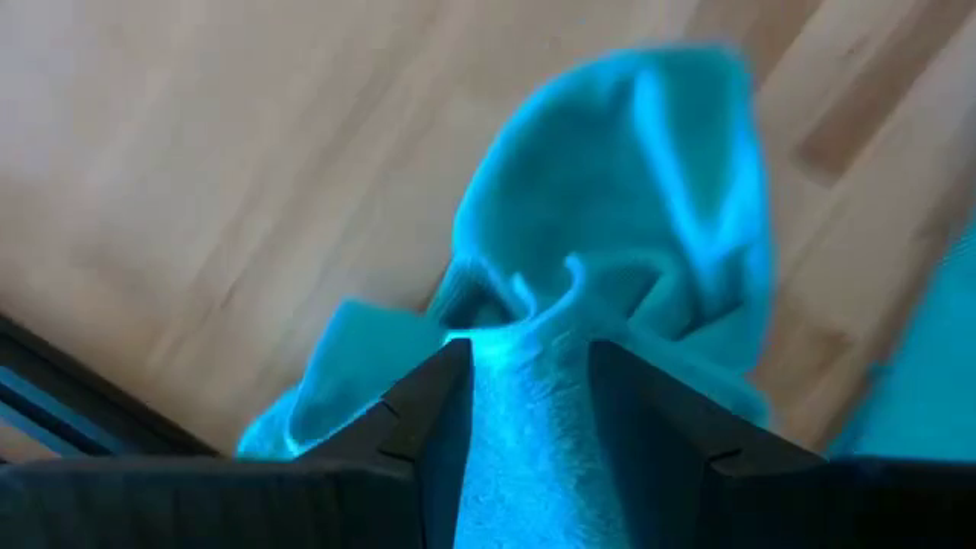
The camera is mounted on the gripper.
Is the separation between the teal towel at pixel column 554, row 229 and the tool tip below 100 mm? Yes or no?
Yes.

